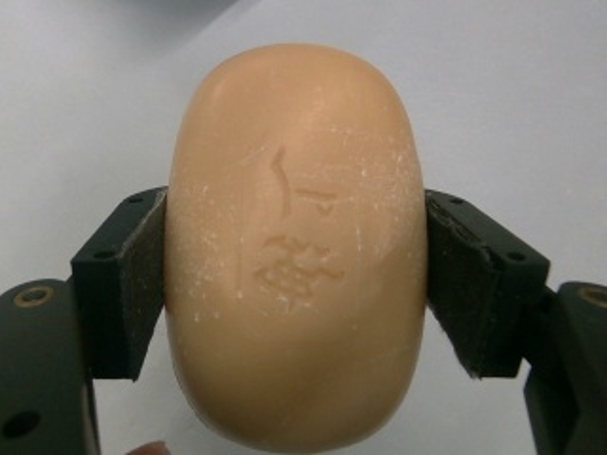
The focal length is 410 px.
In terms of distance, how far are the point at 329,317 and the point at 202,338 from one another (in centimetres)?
2.5

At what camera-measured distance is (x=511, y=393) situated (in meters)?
0.173

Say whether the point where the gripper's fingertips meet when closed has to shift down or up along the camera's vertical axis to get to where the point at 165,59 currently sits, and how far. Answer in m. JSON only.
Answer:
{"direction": "up", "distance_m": 0.077}

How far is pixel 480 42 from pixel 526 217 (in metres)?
0.090

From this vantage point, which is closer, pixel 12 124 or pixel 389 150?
pixel 389 150

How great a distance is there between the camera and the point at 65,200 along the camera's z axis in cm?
17.3

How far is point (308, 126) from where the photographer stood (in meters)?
0.085

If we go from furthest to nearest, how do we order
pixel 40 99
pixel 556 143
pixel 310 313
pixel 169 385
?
pixel 556 143, pixel 40 99, pixel 169 385, pixel 310 313

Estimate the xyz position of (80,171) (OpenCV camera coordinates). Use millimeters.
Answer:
(-100, -25, 177)

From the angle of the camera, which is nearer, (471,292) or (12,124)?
(471,292)

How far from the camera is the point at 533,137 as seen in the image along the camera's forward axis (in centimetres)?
20.3

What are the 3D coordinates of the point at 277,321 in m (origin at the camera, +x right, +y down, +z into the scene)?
(-0.005, 0.018, 0.077)

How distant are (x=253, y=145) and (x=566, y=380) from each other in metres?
0.068

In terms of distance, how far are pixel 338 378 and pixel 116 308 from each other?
0.044 metres

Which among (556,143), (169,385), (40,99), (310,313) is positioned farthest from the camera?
(556,143)

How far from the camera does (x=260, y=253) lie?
79mm

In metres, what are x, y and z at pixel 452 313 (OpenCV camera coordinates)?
(0.031, 0.018, 0.089)

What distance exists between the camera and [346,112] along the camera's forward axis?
0.088 metres

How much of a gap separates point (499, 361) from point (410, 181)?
0.130 feet

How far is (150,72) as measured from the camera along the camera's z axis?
0.627 ft

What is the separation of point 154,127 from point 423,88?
5.09 inches

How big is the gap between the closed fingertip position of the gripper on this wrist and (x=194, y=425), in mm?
103

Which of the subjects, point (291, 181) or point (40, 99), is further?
point (40, 99)

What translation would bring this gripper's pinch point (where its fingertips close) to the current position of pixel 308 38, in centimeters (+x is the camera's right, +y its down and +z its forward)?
(0.7, -8.9, 9.6)

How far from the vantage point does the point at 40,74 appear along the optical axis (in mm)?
186

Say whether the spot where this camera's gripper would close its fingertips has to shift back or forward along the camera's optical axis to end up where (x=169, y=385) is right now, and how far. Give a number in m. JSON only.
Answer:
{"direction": "forward", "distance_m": 0.052}

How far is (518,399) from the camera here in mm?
173
